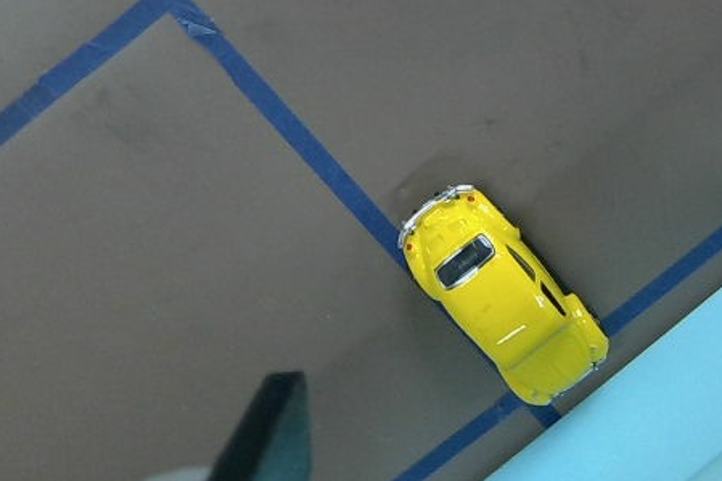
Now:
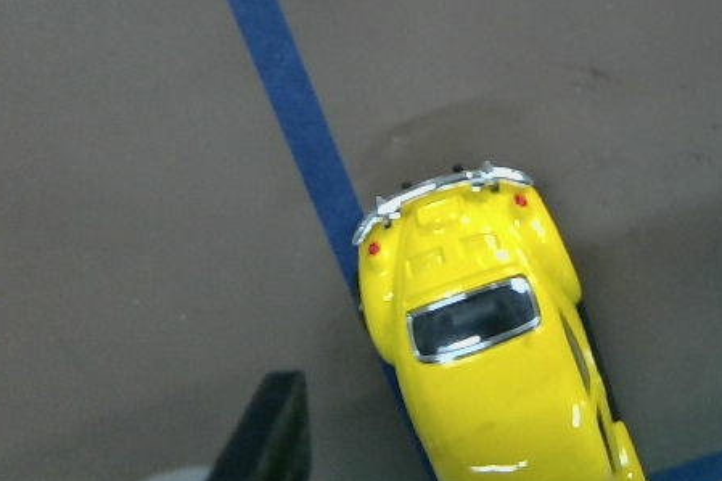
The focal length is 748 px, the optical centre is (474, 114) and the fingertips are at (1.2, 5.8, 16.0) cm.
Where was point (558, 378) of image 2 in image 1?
[509, 276]
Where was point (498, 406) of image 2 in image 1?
[488, 298]
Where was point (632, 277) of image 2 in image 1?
[548, 215]
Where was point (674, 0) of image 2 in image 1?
[513, 73]
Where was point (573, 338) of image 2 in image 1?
[517, 255]
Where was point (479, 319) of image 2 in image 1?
[469, 261]
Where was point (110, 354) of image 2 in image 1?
[298, 349]
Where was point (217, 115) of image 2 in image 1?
[311, 210]
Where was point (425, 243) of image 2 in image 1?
[432, 235]
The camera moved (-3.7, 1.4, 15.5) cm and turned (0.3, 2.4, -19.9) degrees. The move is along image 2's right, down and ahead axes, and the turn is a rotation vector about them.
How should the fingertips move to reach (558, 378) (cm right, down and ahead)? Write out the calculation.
Match in image 1: (509, 276)
Lens distortion: small
With the camera's turn undone = (509, 276) rotated by (-0.3, -2.4, 19.9) degrees = (420, 277)
Parallax in x = 420 - 558 = -138 px
Pixels from centre = 420 - 474 = -54 px
Depth = (focal length · move right - pixels from centre · move ahead) / parallax = (748 · (-3.7) - (-54) · 15.5) / (-138) = (-2767.6 - (-837)) / (-138) = -1930.6 / (-138) = 14.0 cm
Right of the camera = (x - centre x) · depth / focal length = (558 - 474) · 14.0 / 748 = 1.6 cm
Down from the camera = (y - centre y) · depth / focal length = (378 - 114) · 14.0 / 748 = 4.9 cm
From the fingertips = (right, down, depth) - fingertips = (1.6, 4.9, 14.0) - (1.2, 5.8, 16.0) = (0.4, -0.9, -2.0) cm
Between the fingers? maybe
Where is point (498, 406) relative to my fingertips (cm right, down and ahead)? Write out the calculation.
Match in image 1: (488, 298)
Lens distortion: small
With the camera's turn undone = (488, 298) rotated by (-0.3, -2.4, 19.9) degrees = (393, 291)
Parallax in y = 291 - 406 = -115 px
Pixels from centre = 291 - 114 = 177 px
Depth = (focal length · move down - pixels from centre · move ahead) / parallax = (748 · 1.4 - 177 · 15.5) / (-115) = (1047.2 - 2743.5) / (-115) = -1696.3 / (-115) = 14.8 cm
Right of the camera = (x - centre x) · depth / focal length = (498 - 474) · 14.8 / 748 = 0.5 cm
Down from the camera = (y - centre y) · depth / focal length = (406 - 114) · 14.8 / 748 = 5.8 cm
From the fingertips = (right, down, depth) - fingertips = (0.5, 5.8, 14.8) - (1.2, 5.8, 16.0) = (-0.7, 0.0, -1.2) cm
Between the fingers? yes
